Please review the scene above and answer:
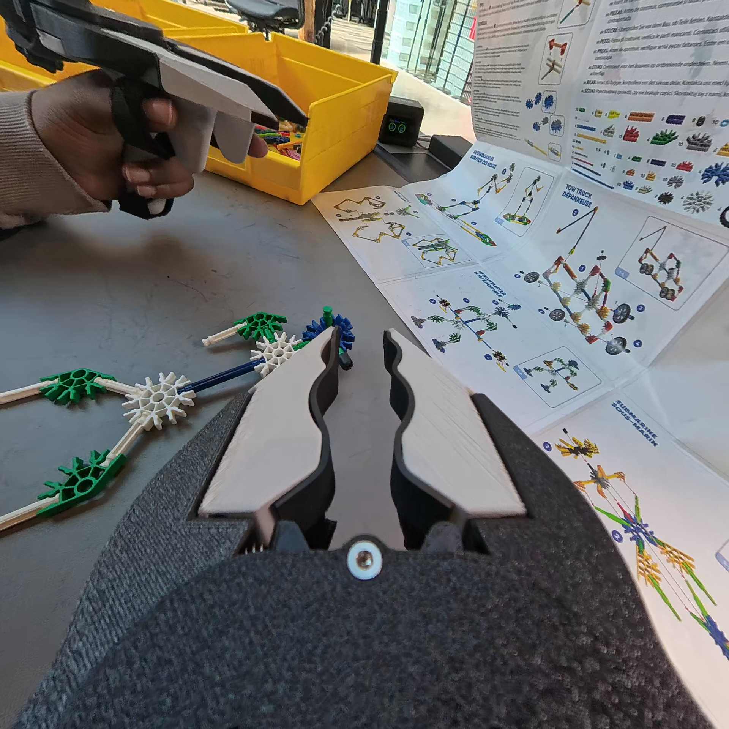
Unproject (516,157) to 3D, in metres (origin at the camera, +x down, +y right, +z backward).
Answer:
(-0.259, 0.190, -0.382)

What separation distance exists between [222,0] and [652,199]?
772.2 centimetres

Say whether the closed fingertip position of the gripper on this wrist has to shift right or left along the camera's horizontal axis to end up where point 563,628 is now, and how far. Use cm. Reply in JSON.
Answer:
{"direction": "right", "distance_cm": 2.9}

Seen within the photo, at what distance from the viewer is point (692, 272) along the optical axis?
230 millimetres

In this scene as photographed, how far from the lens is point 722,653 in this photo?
16.2cm

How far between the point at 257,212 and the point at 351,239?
11.2 centimetres

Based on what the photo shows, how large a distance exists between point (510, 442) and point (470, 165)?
49.9cm

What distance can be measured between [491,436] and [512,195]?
16.37 inches

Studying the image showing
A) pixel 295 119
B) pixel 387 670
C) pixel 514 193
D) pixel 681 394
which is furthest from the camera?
pixel 514 193

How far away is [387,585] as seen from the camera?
49mm

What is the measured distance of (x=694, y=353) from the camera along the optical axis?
0.777ft

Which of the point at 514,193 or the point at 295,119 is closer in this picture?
the point at 295,119

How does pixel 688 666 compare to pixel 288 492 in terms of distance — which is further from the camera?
pixel 688 666

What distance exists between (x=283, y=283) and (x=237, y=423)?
222mm

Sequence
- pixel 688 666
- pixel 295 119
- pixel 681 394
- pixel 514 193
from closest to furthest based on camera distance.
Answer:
pixel 688 666 < pixel 295 119 < pixel 681 394 < pixel 514 193

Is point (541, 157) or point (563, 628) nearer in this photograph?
point (563, 628)

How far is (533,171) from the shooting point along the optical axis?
35.8 cm

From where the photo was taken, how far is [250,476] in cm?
7.0

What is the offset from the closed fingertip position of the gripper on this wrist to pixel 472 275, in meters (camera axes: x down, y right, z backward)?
(-0.086, 0.122, -0.192)

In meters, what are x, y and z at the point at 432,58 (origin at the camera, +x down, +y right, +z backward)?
(-4.524, 1.002, -4.524)

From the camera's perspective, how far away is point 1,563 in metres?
0.14

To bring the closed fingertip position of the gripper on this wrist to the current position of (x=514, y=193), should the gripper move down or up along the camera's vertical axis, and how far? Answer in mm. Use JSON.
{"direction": "up", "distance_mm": 200}

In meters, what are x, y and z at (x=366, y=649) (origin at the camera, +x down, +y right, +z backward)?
(0.039, 0.000, -0.042)

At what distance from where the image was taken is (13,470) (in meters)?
0.16

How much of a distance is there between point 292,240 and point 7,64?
1.258ft

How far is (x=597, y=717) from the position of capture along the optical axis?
0.122ft

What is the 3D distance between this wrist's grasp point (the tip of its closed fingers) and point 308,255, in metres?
0.20
